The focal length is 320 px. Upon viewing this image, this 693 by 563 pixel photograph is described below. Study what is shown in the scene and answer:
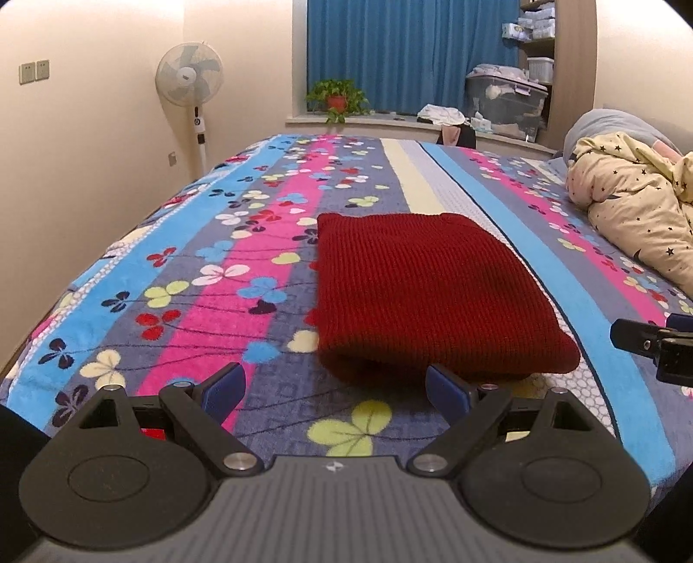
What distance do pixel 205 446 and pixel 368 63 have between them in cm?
293.0

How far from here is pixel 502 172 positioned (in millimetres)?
1206

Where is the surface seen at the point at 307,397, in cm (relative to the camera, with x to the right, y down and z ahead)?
(-2.8, 10.4, 29.9)

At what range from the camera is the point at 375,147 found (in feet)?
4.506

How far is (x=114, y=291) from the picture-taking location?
42.1cm

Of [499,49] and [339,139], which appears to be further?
[499,49]

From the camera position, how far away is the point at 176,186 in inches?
78.64

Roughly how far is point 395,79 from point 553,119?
134.3 cm

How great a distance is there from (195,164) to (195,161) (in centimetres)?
3.4

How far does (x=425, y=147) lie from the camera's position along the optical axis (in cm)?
144.8

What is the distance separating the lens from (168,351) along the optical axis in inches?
13.05

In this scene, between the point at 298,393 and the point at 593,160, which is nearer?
the point at 298,393

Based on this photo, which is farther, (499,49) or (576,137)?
(499,49)

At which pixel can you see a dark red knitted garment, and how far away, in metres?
(429, 289), 0.299 metres

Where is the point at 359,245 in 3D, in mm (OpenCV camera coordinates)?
(26, -50, 365)

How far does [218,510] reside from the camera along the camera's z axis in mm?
44

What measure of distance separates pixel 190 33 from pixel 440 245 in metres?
2.440

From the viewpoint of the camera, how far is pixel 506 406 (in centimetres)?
8.0
